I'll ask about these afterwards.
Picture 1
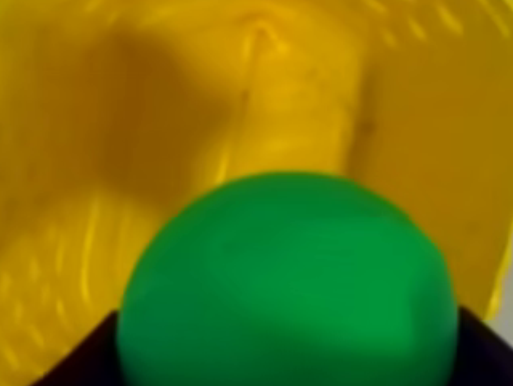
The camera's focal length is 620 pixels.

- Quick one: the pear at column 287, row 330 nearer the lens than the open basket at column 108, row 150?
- yes
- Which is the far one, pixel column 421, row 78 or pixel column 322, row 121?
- pixel column 322, row 121
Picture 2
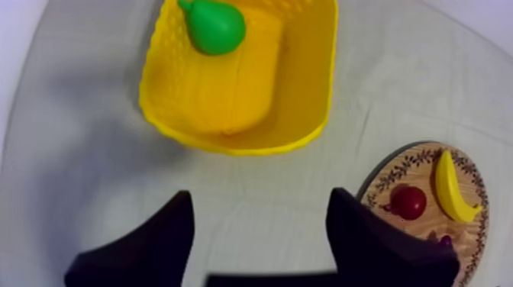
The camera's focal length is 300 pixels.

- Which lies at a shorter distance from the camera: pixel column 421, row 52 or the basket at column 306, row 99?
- the basket at column 306, row 99
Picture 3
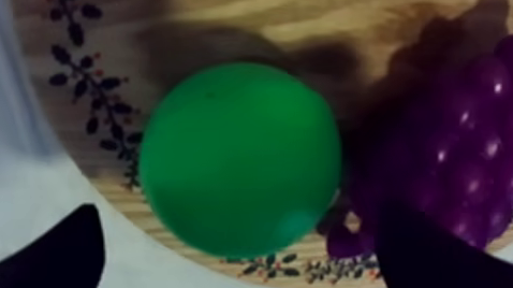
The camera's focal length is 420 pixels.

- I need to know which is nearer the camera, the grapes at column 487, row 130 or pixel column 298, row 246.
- the grapes at column 487, row 130
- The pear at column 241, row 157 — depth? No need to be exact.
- 13cm
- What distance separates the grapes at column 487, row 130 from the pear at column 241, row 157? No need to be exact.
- 9cm
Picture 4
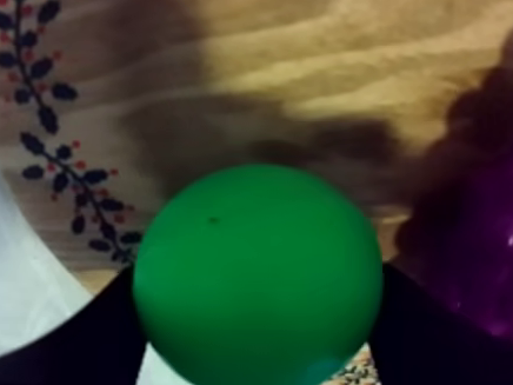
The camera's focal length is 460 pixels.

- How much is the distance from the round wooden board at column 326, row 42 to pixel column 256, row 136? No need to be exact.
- 3cm
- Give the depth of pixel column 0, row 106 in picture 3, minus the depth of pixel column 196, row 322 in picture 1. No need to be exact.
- 6cm
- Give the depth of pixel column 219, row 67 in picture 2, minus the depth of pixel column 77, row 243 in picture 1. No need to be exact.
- 10cm
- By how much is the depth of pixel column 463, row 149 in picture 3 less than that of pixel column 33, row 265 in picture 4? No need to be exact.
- 4cm
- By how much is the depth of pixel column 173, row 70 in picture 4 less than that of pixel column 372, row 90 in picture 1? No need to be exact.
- 16cm
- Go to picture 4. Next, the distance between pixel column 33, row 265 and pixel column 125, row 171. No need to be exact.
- 7cm
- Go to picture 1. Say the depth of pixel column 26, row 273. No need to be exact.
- 25cm
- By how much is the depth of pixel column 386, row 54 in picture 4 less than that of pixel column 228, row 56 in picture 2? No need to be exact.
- 27cm
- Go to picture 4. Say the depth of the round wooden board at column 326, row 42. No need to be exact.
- 12cm
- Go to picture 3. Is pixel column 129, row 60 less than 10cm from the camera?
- no
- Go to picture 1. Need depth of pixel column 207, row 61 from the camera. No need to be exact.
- 29cm
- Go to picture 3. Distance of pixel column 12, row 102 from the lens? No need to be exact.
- 17cm
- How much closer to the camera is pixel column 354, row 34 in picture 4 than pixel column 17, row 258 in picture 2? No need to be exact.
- 22cm
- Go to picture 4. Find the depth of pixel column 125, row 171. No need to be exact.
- 14cm
